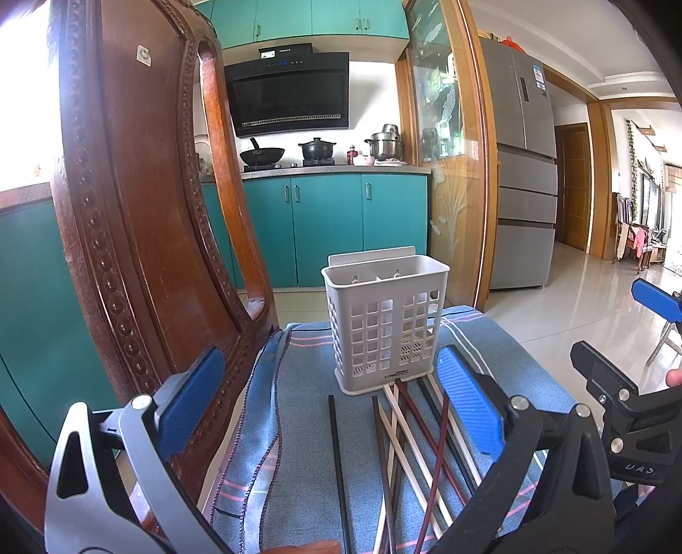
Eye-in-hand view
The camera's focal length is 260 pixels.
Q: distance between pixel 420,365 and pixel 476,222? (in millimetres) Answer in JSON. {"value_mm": 1012}
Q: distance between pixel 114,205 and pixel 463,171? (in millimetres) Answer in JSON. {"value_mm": 1400}
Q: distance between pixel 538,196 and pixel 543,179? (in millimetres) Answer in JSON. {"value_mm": 150}
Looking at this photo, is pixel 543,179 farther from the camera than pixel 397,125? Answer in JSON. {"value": false}
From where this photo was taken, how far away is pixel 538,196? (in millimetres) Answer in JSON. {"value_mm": 1405}
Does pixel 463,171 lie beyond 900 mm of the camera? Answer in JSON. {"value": true}
